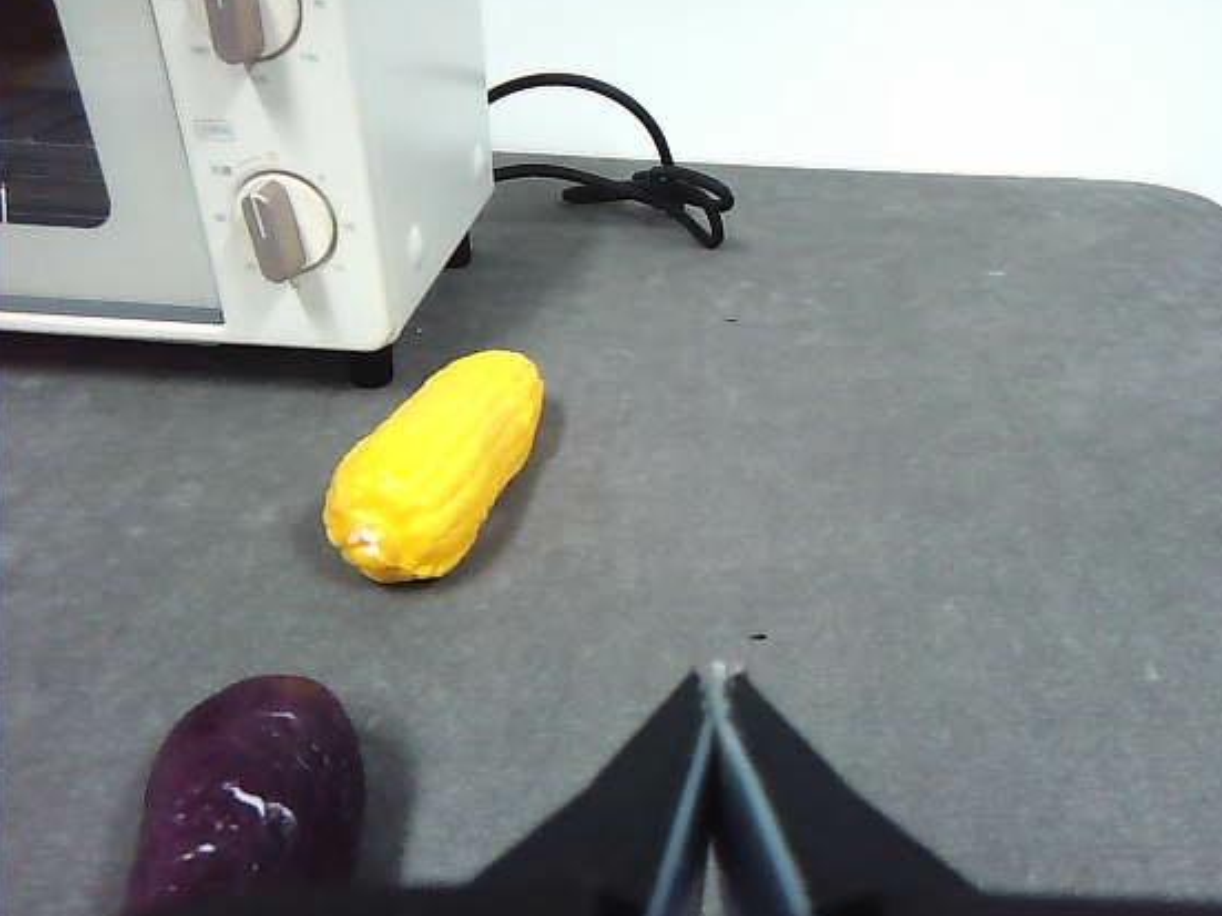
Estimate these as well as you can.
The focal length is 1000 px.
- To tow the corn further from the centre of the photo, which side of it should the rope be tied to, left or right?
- Left
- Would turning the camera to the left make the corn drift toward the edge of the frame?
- No
